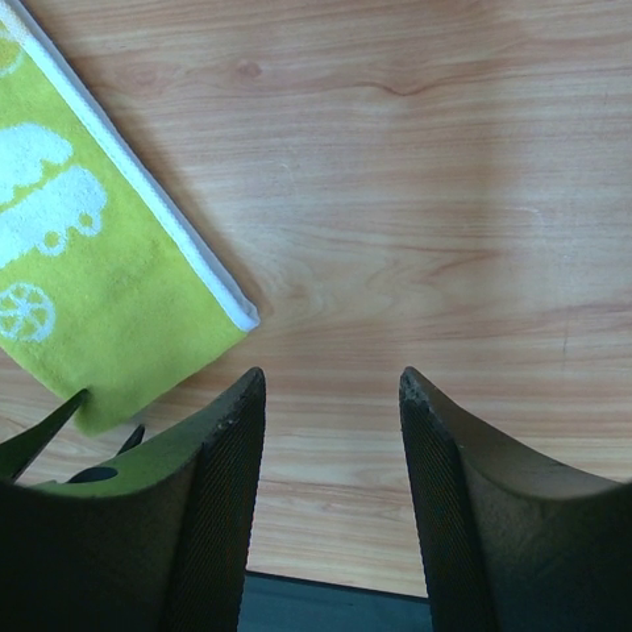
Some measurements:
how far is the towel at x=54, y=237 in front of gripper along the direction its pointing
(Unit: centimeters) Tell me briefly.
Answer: The gripper's remaining advance to be level with the towel at x=54, y=237 is 9.1 centimeters.
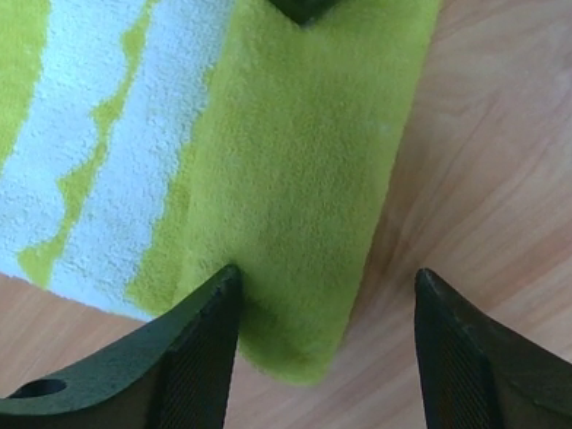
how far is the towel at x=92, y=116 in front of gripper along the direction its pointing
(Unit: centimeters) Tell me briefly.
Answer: The gripper's remaining advance to be level with the towel at x=92, y=116 is 3.3 centimeters.
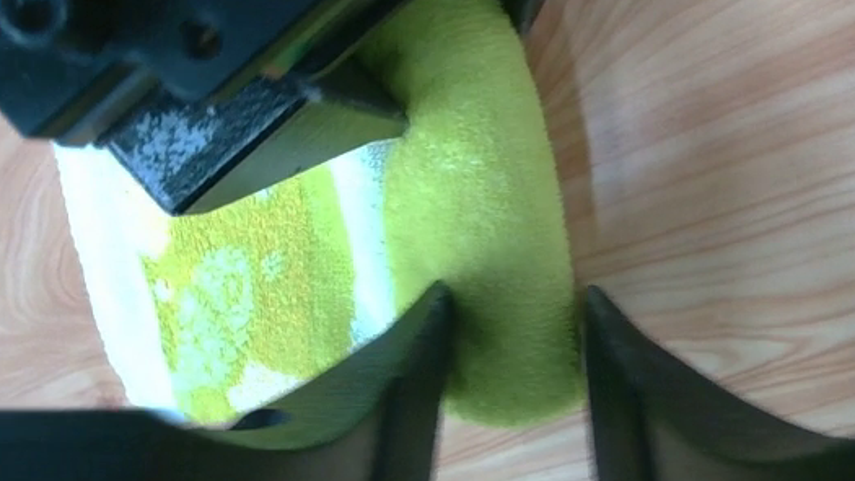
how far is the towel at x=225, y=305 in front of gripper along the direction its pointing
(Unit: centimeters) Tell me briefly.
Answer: The gripper's remaining advance to be level with the towel at x=225, y=305 is 1.3 centimeters.
